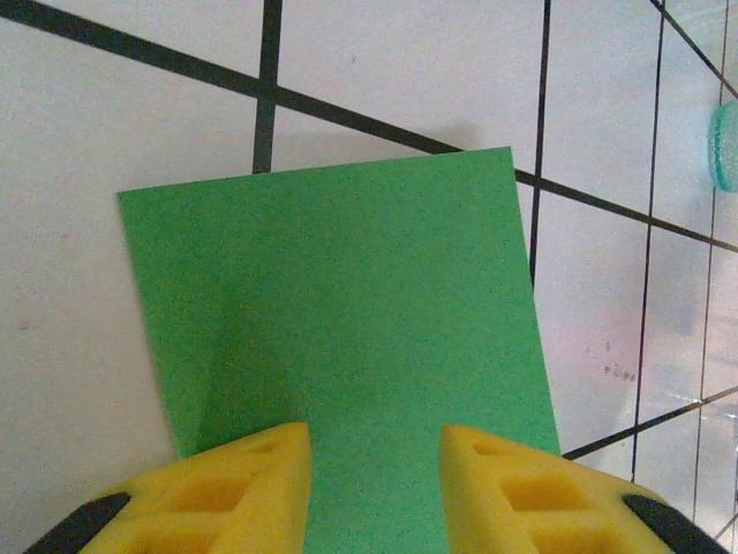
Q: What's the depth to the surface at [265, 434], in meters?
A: I'd estimate 0.08 meters.
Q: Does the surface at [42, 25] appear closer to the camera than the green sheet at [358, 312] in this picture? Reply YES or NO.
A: YES
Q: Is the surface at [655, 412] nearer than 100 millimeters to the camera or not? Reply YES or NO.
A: NO
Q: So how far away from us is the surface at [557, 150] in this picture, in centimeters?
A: Its depth is about 16 centimeters.
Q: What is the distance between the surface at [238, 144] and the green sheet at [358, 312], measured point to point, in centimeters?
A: About 4 centimeters.
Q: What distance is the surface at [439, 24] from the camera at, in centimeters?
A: Maybe 12 centimeters.
